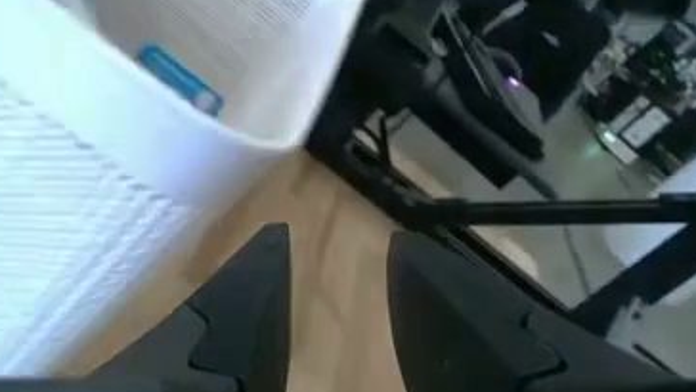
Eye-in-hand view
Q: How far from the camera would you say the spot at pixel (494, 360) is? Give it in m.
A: Looks like 0.068 m.
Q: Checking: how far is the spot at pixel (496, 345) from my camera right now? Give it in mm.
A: About 69 mm.
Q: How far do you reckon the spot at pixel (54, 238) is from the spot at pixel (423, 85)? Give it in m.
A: Around 0.503 m, point to point.
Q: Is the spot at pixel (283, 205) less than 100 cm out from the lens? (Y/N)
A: Y
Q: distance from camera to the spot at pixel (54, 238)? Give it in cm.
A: Around 16.0 cm.
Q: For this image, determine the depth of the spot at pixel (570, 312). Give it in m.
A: The spot at pixel (570, 312) sits about 0.749 m away.
